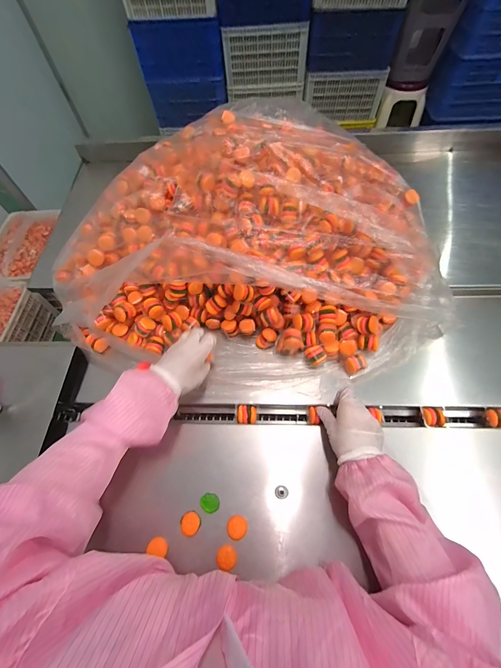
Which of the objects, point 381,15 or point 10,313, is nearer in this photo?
point 10,313

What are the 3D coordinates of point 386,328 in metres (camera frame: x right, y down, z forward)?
(0.257, -0.011, 0.542)

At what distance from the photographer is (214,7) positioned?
1.440 metres

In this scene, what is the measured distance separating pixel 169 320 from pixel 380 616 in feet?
1.531

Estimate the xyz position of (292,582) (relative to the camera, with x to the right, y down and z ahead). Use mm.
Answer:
(46, 270, 311)

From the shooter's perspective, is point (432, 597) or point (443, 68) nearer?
point (432, 597)

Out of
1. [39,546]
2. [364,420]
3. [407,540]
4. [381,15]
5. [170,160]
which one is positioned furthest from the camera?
[381,15]

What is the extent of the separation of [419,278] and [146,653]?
0.552 meters

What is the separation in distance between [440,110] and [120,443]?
8.036 feet

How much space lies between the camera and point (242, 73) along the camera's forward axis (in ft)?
5.457

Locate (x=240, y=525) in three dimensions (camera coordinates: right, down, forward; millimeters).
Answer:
(-14, 271, 405)

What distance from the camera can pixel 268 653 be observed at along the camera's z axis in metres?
0.212

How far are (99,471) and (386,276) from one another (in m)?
0.533

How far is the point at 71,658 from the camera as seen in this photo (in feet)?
0.622

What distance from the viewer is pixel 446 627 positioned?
0.277m

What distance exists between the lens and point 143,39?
152.3 cm

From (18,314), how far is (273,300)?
1.316m

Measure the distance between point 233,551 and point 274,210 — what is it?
531 millimetres

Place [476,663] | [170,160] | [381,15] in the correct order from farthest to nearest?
1. [381,15]
2. [170,160]
3. [476,663]

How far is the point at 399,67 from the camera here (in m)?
1.624

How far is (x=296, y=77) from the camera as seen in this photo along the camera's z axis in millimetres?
1659

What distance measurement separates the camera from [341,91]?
1714 mm

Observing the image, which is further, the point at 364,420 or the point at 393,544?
the point at 364,420
